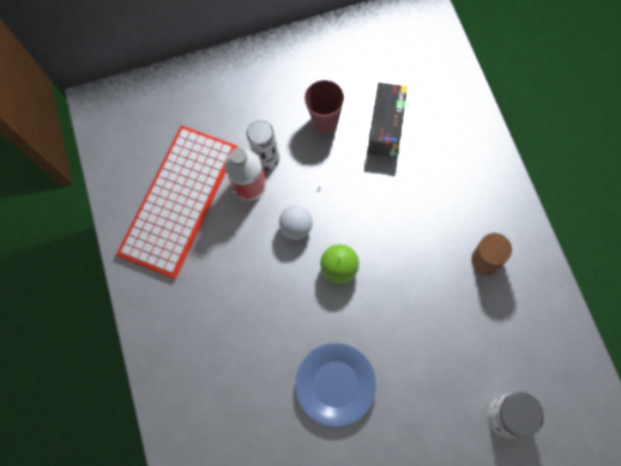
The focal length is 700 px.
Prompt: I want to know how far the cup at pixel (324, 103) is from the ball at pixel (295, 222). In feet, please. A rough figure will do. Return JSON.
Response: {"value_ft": 1}

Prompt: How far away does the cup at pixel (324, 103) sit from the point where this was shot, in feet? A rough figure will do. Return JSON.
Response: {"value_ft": 5}

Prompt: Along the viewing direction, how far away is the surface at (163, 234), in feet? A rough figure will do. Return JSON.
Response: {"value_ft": 5}

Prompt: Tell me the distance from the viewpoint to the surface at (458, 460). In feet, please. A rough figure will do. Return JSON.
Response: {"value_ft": 4}

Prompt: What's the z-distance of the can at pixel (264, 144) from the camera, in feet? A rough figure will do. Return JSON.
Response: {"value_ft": 4}

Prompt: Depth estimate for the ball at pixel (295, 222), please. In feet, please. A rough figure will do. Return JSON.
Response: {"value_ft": 4}

